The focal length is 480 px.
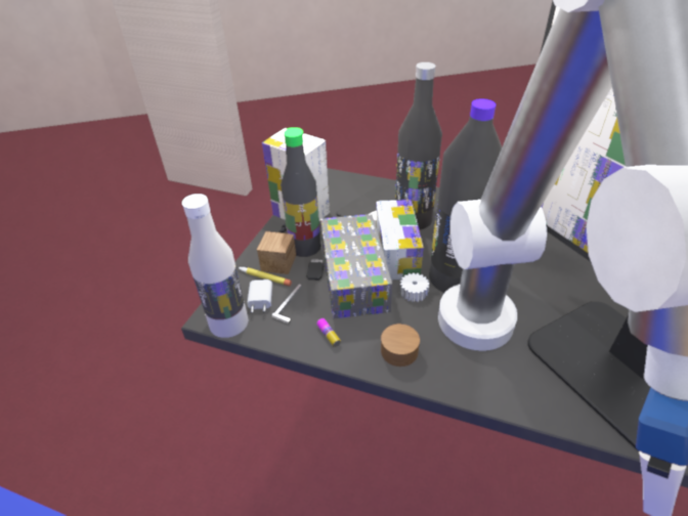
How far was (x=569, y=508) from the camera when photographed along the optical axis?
1345 mm

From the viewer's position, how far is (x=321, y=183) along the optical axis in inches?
36.07

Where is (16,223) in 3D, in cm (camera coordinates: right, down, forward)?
(-164.0, -17.2, 245.7)

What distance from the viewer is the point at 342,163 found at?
2.826 m

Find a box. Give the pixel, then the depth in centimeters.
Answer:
[399, 238], 79.9 centimeters

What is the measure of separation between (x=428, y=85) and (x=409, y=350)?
0.419m

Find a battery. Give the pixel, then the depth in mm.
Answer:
(329, 333), 723 mm

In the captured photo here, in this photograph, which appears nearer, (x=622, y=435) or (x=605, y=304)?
(x=622, y=435)

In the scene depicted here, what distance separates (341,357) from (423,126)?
1.316ft

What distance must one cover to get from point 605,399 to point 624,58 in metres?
0.482

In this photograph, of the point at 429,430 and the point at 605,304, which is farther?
the point at 429,430

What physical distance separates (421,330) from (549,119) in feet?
1.304

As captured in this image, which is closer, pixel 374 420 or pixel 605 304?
pixel 605 304

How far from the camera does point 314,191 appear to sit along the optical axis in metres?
0.806

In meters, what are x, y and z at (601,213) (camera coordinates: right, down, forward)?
(0.170, -0.029, 0.312)

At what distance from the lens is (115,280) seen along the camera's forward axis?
2121 mm

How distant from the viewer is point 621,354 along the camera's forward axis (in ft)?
2.184

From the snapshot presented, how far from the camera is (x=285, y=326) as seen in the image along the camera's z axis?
0.754m

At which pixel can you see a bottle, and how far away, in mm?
(420,149), 814 mm

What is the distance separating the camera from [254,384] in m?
1.693
